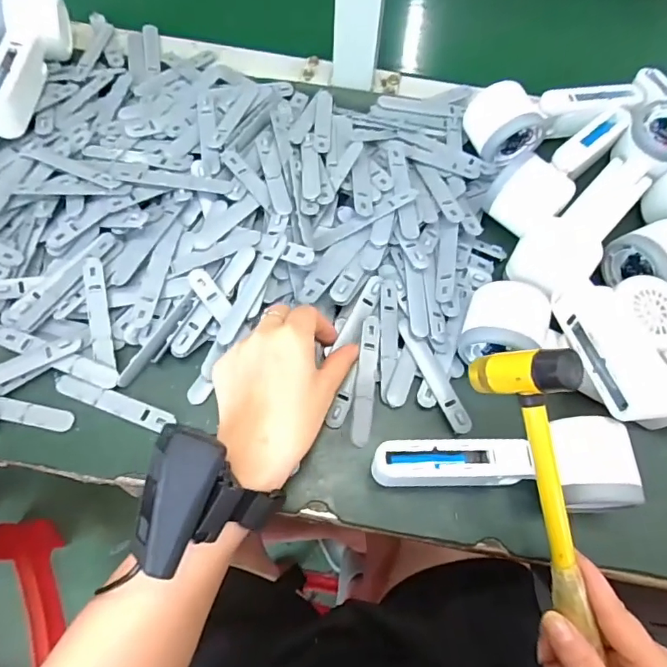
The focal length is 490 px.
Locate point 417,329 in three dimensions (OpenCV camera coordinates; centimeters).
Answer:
(6.4, -0.3, 37.2)

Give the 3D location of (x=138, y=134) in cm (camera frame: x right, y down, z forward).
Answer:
(-17.0, -17.4, 42.7)

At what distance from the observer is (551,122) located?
457 millimetres

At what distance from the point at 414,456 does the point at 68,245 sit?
30.9cm

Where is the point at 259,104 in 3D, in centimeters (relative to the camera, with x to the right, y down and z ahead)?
(-6.9, -21.3, 45.6)

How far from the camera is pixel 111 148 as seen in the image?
42.3 cm

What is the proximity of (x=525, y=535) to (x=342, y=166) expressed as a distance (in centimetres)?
31.1

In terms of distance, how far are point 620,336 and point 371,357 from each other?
0.590 ft

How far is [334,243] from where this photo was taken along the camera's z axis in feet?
1.29

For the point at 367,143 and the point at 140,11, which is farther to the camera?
the point at 140,11

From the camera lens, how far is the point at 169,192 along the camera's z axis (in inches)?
15.87

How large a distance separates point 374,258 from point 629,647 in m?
0.29

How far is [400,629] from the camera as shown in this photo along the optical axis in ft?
1.41

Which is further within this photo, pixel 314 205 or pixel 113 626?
pixel 314 205

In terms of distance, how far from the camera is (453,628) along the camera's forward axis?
0.42m

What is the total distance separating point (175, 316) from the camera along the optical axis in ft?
1.20

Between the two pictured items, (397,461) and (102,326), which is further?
(102,326)

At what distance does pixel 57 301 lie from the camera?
1.213 feet

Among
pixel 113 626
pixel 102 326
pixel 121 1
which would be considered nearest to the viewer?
pixel 113 626

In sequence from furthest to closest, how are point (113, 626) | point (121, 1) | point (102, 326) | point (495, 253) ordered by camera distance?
point (121, 1) > point (495, 253) > point (102, 326) > point (113, 626)

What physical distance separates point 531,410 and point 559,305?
0.360 feet

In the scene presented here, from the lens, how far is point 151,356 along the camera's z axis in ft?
1.18

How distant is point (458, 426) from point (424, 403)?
29mm
